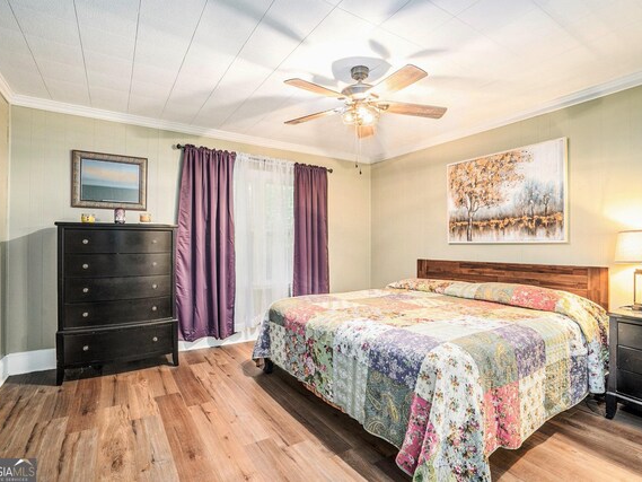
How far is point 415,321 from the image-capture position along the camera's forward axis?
2.37 m

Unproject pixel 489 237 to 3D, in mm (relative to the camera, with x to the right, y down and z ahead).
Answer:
(1826, -37, 3726)

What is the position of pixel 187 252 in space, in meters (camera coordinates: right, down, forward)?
(-1.51, 0.13, 3.97)

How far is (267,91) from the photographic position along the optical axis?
307 centimetres

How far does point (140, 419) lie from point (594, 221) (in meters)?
3.91

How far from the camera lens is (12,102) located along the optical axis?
3.23 meters

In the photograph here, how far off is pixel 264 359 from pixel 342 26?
9.13 feet

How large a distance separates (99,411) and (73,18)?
8.59ft

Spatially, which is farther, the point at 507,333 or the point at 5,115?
the point at 5,115

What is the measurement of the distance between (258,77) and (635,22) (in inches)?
98.8

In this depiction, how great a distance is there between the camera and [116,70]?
8.94ft

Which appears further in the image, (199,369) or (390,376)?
(199,369)

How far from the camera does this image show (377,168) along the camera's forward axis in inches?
209

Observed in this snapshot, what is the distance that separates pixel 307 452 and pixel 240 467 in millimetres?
384

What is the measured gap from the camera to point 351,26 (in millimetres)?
2124

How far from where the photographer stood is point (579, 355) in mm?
2393

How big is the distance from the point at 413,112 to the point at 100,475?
9.90ft

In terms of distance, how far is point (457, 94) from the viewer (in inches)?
121

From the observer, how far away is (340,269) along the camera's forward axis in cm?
516

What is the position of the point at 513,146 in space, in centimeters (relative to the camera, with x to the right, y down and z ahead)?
(199, -98, 354)

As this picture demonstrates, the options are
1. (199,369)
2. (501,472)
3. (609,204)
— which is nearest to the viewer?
(501,472)

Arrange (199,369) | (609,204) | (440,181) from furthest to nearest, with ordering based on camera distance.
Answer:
(440,181)
(199,369)
(609,204)

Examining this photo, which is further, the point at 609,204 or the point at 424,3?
the point at 609,204
